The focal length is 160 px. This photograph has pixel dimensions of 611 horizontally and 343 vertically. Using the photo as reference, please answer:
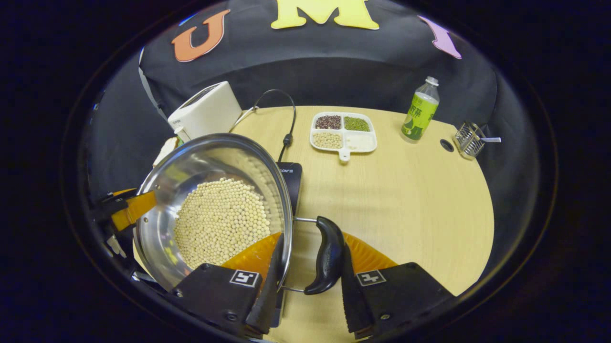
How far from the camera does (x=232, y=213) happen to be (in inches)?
7.12

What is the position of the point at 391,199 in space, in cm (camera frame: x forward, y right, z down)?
(25.7, 16.1, 5.4)

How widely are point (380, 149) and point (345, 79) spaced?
12.84 inches

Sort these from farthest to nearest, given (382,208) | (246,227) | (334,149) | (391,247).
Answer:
(334,149) → (382,208) → (391,247) → (246,227)

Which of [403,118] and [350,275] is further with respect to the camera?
[403,118]

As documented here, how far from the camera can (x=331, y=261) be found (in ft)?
0.297

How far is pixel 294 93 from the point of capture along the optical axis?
0.481 m

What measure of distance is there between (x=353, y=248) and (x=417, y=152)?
355 mm

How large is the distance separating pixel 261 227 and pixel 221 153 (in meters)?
0.124

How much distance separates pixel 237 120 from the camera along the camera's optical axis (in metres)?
0.434

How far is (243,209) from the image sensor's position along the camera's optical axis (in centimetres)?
18.3

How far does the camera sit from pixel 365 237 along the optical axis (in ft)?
0.733

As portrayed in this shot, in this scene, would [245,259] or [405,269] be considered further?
[245,259]

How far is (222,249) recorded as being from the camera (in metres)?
0.153

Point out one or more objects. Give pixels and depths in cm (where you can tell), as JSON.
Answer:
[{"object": "pot", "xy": [191, 166], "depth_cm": 19.0}, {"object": "wire holder", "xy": [470, 139]}, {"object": "green bottle", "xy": [419, 112], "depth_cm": 25.0}, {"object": "cooktop", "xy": [291, 178], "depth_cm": 23.6}]

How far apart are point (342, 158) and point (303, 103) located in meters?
0.357

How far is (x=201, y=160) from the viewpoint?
0.627 ft

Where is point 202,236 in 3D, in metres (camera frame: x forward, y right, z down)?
(0.162, -0.148, 0.098)
